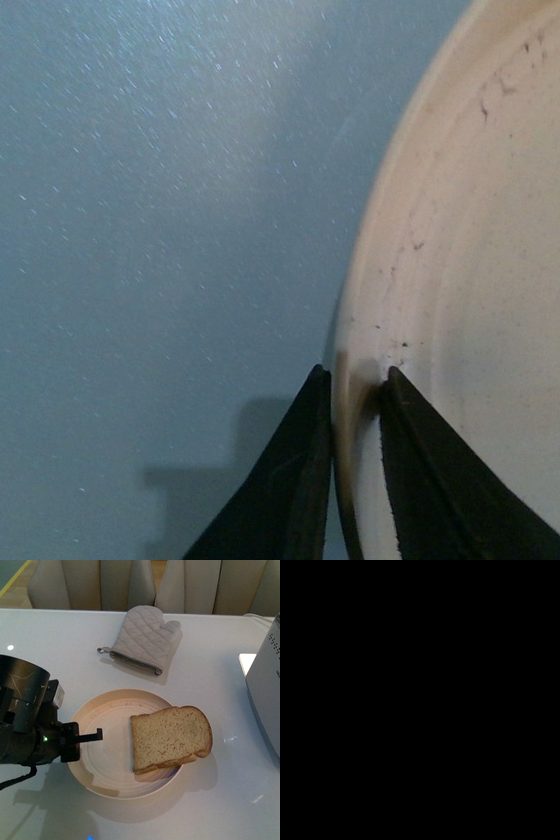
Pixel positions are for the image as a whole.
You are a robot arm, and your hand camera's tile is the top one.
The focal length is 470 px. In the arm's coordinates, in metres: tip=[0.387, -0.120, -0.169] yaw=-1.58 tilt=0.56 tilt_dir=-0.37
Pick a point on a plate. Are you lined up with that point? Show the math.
Plate: pixel (525, 289)
Spot straight below the gripper: (352, 382)
Gap right in the image ≈ 0.042 m
Gap up in the image ≈ 0.020 m
Image right, in the arm's axes = (cos(yaw), sin(yaw)) = (cos(-1.58), sin(-1.58)) = (-0.009, -1.000)
Image up, in the arm's axes = (-sin(yaw), cos(yaw)) = (1.000, -0.009)
Move = gap right × image right + gap up × image up = 0.042 × (-0.009, -1.000) + 0.020 × (1.000, -0.009) = (0.020, -0.042) m
New position = tip + move = (0.387, -0.120) + (0.020, -0.042) = (0.407, -0.162) m
Distance to move = √(0.020² + (-0.042)²) = 0.047 m
Lined up (within 0.02 m)? 0.047 ≥ 0.02, so no
